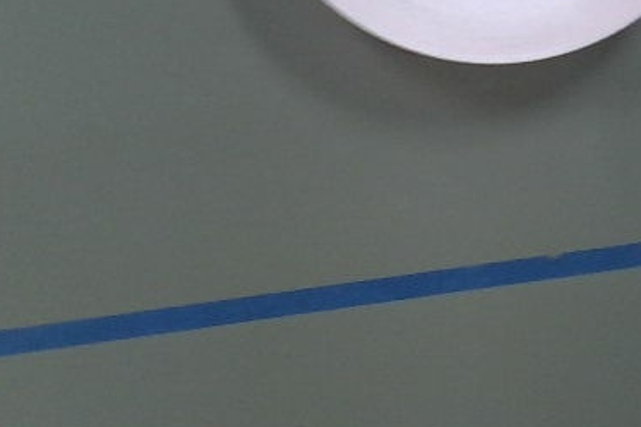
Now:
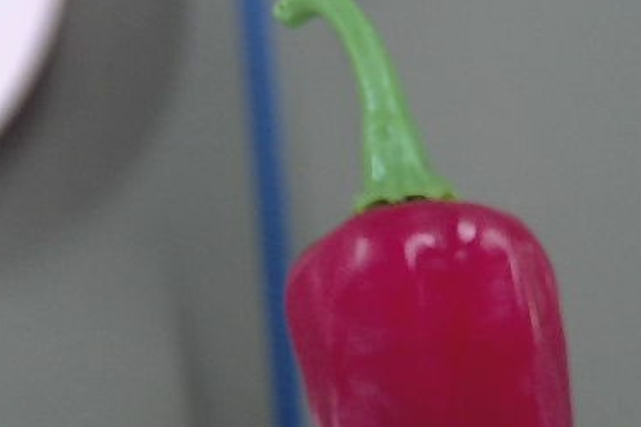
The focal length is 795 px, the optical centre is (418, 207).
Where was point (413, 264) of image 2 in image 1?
out of view
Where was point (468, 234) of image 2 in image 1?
out of view
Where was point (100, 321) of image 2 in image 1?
out of view
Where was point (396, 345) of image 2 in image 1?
out of view
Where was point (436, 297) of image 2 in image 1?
out of view
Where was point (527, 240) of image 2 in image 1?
out of view
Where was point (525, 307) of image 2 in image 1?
out of view
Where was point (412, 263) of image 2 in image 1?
out of view
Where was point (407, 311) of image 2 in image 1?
out of view
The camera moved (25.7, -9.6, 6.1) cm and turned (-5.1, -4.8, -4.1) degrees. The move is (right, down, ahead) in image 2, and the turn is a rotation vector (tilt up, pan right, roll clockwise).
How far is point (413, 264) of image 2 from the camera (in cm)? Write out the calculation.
Match in image 1: out of view, so can't triangulate
Depth by eye ≈ 11.7 cm
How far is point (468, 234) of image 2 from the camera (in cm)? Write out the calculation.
Match in image 1: out of view, so can't triangulate
Depth by eye ≈ 12.0 cm
